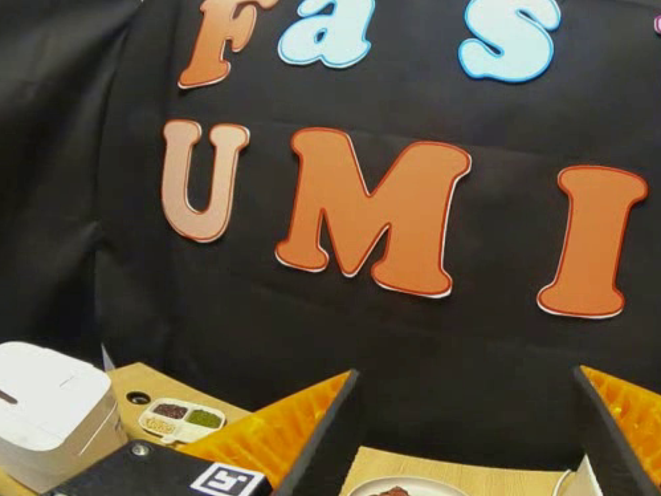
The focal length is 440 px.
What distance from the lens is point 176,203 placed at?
3.245ft

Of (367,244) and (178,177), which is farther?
(178,177)

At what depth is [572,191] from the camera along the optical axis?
2.088 feet

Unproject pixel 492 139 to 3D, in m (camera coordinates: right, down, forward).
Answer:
(0.283, -0.217, 0.691)

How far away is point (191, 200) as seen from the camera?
97.2 centimetres

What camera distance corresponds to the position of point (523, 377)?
693 mm

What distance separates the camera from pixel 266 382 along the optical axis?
0.92m

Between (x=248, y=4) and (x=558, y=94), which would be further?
(x=248, y=4)

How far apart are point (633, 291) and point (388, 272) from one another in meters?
0.45

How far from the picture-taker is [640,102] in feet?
1.86

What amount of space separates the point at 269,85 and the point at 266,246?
388 mm

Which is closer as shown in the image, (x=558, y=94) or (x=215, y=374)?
(x=558, y=94)

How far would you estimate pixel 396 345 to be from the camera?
78.9 centimetres

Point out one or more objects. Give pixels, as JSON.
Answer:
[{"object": "cooker", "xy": [31, 411]}]

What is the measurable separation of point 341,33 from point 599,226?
2.244ft

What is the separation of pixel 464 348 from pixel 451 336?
0.116 ft

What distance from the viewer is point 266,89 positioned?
874 millimetres

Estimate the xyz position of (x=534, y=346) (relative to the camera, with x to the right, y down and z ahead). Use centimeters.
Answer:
(34.8, 21.3, 68.2)
